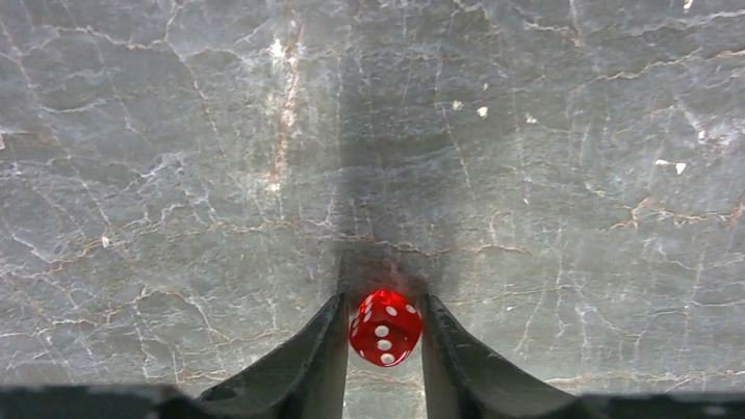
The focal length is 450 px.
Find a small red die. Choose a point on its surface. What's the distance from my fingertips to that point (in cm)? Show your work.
Where the fingertips would meet: pixel (384, 307), depth ~ 14.9 cm
Small red die: pixel (387, 322), depth ~ 13.9 cm
Ahead = object depth - fingertip depth = 13.9 - 14.9 = -1.0 cm
Right of the fingertips ~ 0.1 cm
Down from the fingertips ~ 0.4 cm
Total distance = sqrt(ahead**2 + right**2 + down**2) = sqrt((-1.0)**2 + 0.1**2 + 0.4**2) = 1.1 cm
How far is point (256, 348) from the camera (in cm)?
15.9
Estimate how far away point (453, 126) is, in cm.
12.4
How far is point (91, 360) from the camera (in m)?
0.162
